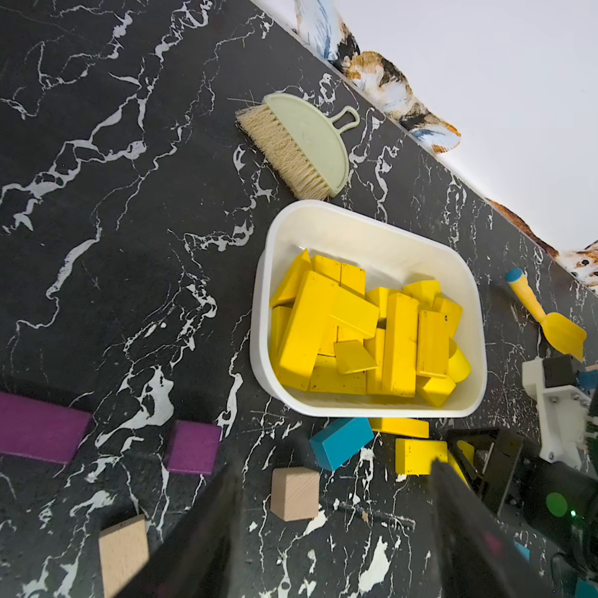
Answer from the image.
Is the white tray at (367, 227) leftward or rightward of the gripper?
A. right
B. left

A

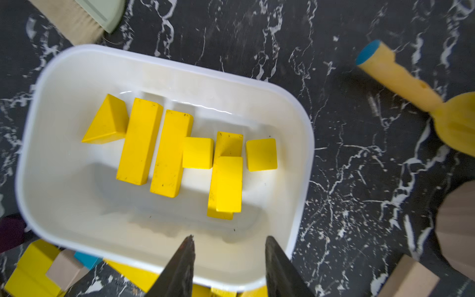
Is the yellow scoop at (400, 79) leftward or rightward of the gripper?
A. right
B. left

A

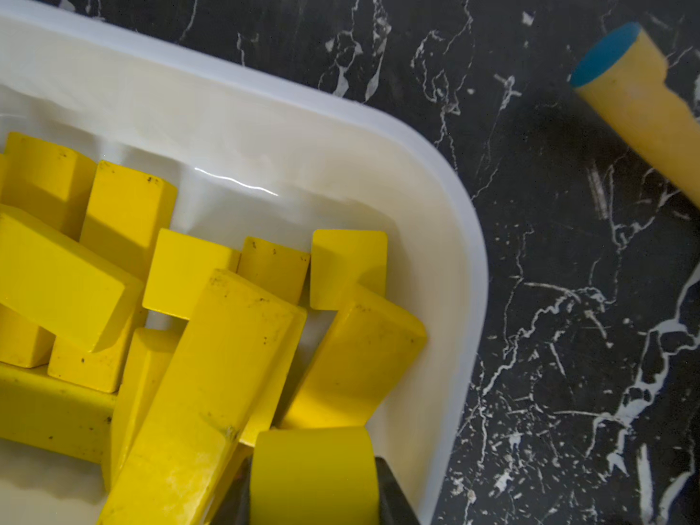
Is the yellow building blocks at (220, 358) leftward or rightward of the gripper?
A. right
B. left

B

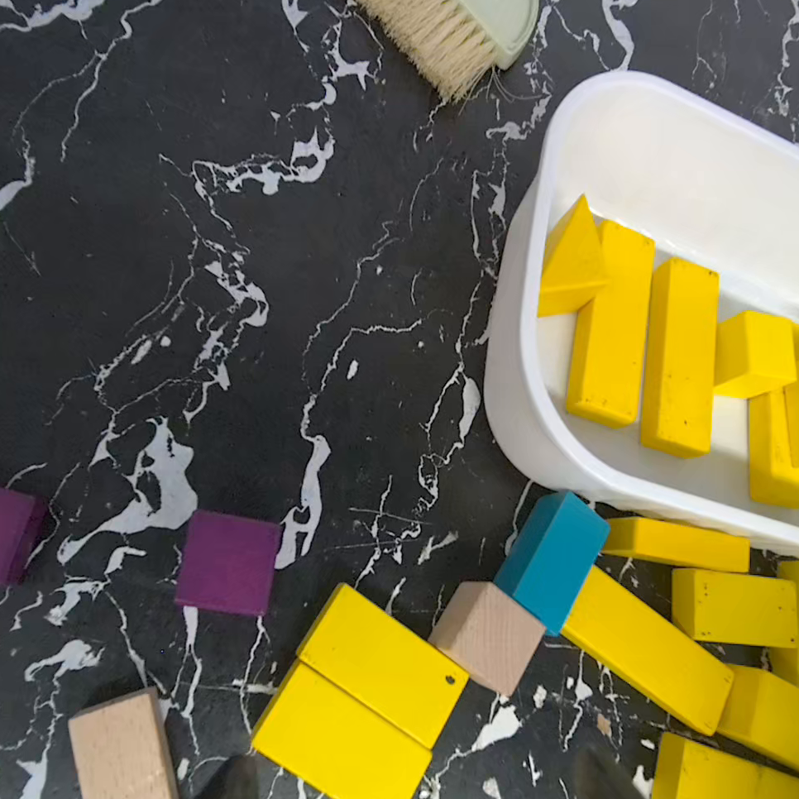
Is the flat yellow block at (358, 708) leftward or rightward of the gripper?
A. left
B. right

A

